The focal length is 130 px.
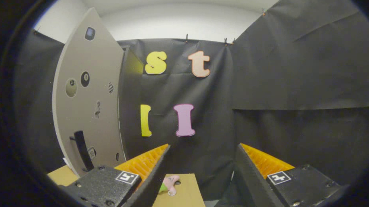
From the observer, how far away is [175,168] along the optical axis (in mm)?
1074

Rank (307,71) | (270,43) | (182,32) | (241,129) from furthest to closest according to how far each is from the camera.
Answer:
(182,32) > (241,129) > (270,43) > (307,71)

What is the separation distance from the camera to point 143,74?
1136mm

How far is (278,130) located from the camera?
1.790ft

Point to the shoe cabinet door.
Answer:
[84,110]

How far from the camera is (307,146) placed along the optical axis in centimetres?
33.6

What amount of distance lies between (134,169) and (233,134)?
1098mm

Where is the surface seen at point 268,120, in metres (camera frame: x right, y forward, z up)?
(0.478, 0.631, -0.116)

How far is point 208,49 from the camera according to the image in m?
1.132

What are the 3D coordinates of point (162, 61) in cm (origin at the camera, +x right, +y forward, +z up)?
(-21.3, 114.7, 44.5)

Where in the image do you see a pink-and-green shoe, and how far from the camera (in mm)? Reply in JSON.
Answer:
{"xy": [170, 184], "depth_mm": 666}

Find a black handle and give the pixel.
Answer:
(82,150)

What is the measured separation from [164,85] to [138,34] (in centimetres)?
92.7

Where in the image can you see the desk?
(178, 205)

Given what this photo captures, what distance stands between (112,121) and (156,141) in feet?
2.236

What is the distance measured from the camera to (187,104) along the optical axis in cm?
110.0

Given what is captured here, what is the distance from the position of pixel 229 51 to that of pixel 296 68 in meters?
0.809

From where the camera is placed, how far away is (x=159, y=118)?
1108 millimetres

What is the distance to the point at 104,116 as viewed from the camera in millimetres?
422

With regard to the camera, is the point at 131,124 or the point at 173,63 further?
the point at 173,63

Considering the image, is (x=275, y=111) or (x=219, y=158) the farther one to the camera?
(x=219, y=158)
